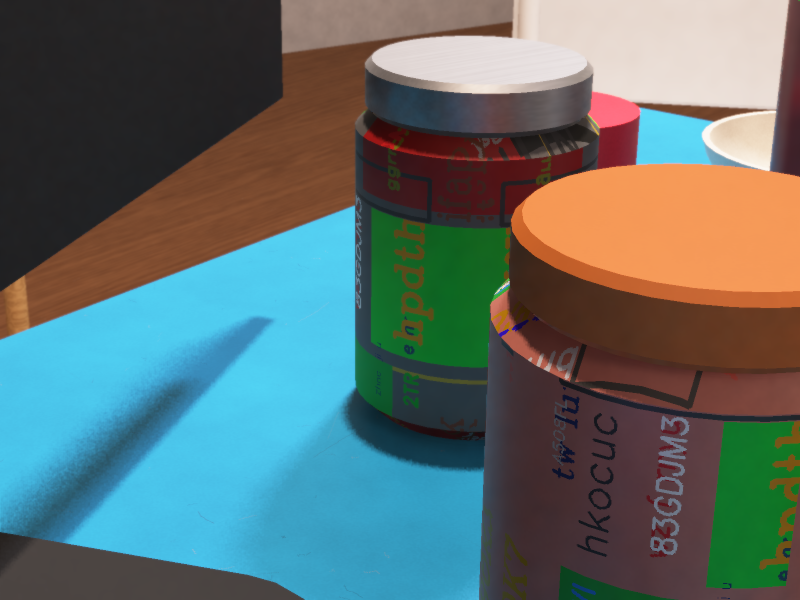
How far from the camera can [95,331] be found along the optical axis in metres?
0.504

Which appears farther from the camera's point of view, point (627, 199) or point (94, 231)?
point (94, 231)

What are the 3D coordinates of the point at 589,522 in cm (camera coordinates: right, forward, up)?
(3.4, 25.8, -4.0)

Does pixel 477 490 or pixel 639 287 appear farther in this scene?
pixel 477 490

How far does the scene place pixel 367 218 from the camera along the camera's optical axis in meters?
0.420

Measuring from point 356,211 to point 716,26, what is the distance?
4.778 ft

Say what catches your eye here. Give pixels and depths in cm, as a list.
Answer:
- jar (451, 209): 40.0 cm

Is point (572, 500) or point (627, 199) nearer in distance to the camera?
point (572, 500)

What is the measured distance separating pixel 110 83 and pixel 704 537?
0.651 ft

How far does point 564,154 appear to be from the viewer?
401 millimetres

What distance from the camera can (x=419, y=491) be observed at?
40.4 centimetres

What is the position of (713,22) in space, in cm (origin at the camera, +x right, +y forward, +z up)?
(39.0, 179.1, 34.5)

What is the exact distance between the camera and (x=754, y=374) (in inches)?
9.57

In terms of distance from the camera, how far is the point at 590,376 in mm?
250

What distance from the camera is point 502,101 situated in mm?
390

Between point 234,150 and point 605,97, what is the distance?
301.1cm

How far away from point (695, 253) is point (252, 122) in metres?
3.503

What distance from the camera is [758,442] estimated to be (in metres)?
0.242
